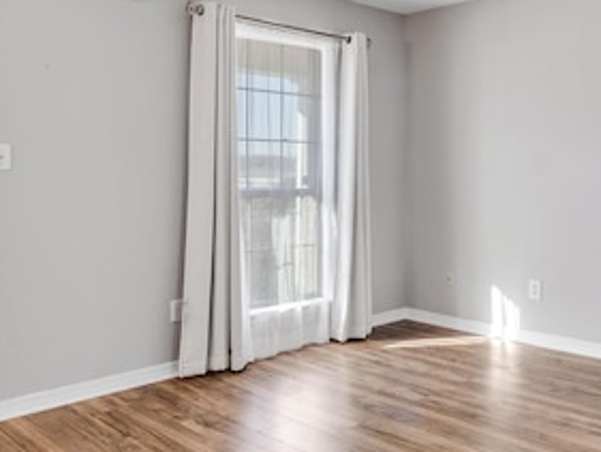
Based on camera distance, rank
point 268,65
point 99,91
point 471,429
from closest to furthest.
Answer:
point 471,429, point 99,91, point 268,65

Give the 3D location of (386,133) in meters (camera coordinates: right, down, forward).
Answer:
(0.68, -0.73, 5.13)

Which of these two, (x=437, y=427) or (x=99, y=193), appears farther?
(x=99, y=193)

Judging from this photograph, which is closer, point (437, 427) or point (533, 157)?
point (437, 427)

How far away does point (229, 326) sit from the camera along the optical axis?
415cm

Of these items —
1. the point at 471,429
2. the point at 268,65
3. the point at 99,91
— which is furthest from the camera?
the point at 268,65

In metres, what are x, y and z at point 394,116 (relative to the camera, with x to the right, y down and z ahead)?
(0.76, -0.87, 5.16)

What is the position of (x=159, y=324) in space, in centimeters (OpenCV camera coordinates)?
(-79, 55, 405)

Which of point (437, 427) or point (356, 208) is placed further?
point (356, 208)

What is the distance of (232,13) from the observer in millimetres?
4029

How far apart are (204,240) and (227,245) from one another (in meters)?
0.14

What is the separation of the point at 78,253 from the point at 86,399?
2.50ft

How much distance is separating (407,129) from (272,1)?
154cm

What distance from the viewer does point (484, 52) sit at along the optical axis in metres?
4.62

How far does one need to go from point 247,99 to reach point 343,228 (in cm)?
115

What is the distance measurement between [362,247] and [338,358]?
87 centimetres

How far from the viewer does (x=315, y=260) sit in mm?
4793

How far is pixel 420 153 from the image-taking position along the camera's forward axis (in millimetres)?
5169

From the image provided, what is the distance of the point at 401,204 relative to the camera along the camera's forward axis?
5281 mm

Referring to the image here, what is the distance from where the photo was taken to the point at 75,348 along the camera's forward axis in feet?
12.3

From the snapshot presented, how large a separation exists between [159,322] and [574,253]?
2.61 metres

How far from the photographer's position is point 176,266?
4089 millimetres

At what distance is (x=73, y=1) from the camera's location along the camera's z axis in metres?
3.60
